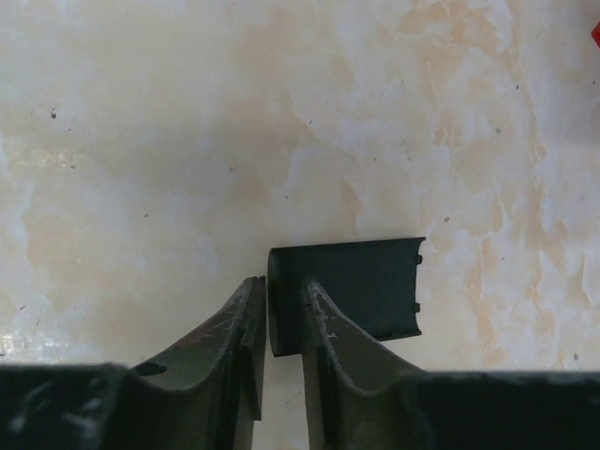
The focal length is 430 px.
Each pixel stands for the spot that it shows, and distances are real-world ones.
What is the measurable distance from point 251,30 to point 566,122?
14.5cm

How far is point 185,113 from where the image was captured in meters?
0.139

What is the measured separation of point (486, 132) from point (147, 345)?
15.6 centimetres

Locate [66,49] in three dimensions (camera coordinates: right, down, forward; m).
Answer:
(-0.070, -0.053, 0.126)

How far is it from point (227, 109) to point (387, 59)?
64 mm

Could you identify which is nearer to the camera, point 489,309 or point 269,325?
point 269,325

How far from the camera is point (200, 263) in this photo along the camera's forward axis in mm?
145

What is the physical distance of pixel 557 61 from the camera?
0.186 m

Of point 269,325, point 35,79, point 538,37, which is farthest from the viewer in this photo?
point 538,37

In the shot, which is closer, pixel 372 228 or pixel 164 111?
pixel 164 111

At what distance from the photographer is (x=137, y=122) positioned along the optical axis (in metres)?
0.134

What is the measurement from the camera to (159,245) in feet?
0.461

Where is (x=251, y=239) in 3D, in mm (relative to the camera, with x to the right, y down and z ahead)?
(-17, 5, 150)

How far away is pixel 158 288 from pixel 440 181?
4.56 inches

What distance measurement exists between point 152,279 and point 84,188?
36 mm

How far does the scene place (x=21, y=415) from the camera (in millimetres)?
31

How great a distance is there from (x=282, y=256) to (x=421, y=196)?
63 mm

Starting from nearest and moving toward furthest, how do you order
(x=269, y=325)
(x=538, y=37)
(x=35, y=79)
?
1. (x=35, y=79)
2. (x=269, y=325)
3. (x=538, y=37)

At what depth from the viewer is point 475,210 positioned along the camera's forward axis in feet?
0.592

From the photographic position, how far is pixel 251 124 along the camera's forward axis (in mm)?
146

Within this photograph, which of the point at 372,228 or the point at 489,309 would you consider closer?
the point at 372,228

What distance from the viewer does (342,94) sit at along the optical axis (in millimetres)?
155

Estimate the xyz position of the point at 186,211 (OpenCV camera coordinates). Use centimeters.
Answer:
(-3.8, -0.4, 14.2)
